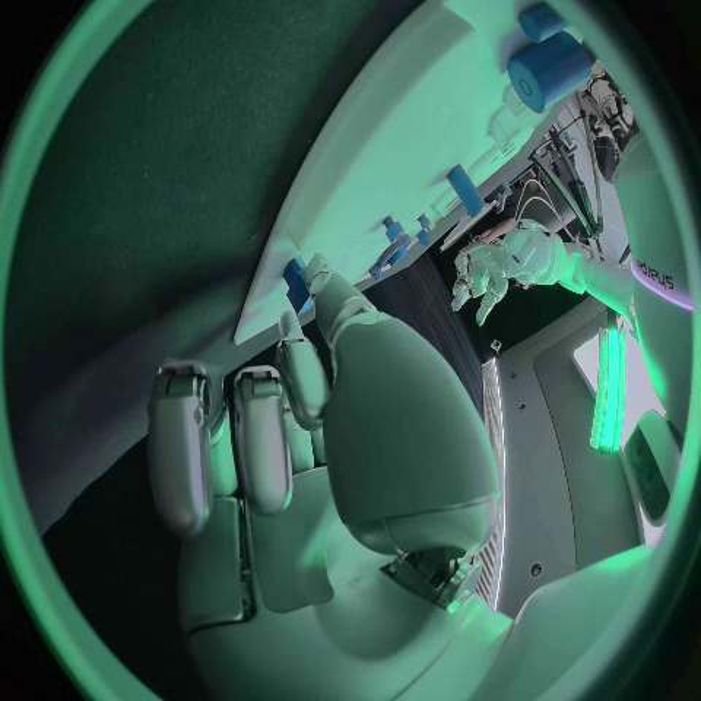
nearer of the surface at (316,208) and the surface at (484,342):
The surface at (316,208)
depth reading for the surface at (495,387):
214 cm
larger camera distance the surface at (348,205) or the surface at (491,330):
The surface at (491,330)
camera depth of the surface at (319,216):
8 cm
